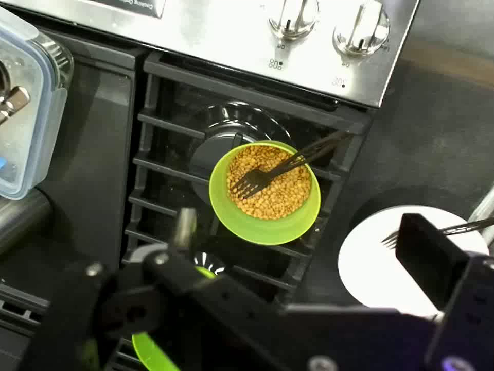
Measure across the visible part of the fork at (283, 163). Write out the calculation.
Actual size ≈ 13.9 cm
Opposite edges: (234, 192), (342, 131)
Size in the image = √((342 − 234)² + (192 − 131)²) = 124 px
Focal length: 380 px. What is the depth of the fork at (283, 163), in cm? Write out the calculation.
Distance from the camera = focal length × actual size / size in the image = 380 × 13.9 / 124 = 42.6 cm
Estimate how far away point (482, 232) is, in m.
0.52
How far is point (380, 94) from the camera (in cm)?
39.4
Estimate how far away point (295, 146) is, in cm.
49.1
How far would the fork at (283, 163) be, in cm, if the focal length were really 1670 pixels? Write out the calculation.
Distance from the camera = focal length × actual size / size in the image = 1670 × 13.9 / 124 = 187.2 cm
